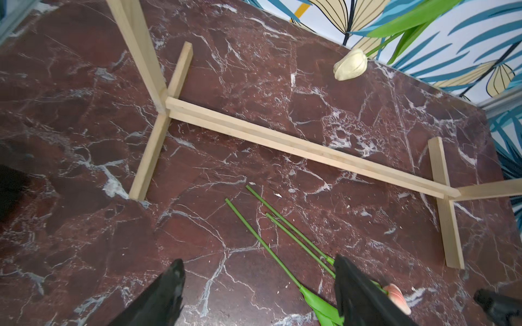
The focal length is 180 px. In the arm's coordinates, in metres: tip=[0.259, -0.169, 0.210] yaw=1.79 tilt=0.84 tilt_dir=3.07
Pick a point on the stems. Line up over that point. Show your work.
Stems: at (263, 243)
Going straight down, the gripper lands at: (219, 241)
Error right in the picture ≈ 0.068 m
Error up in the picture ≈ -0.003 m
Picture right, in the arm's axes = (cos(yaw), sin(yaw)) = (cos(1.79), sin(1.79)) = (-0.217, 0.976)
Picture up, in the arm's axes = (-sin(yaw), cos(yaw)) = (-0.976, -0.217)
Move = error right × picture right + error up × picture up = 0.068 × (-0.217, 0.976) + (-0.003) × (-0.976, -0.217) = (-0.012, 0.067) m
Target = tip + move = (0.259, -0.169) + (-0.012, 0.067) = (0.247, -0.102) m
Length of the move = √((-0.012)² + 0.067²) = 0.068 m
Lined up before the move (within 0.02 m)? 0.068 ≥ 0.02, so no
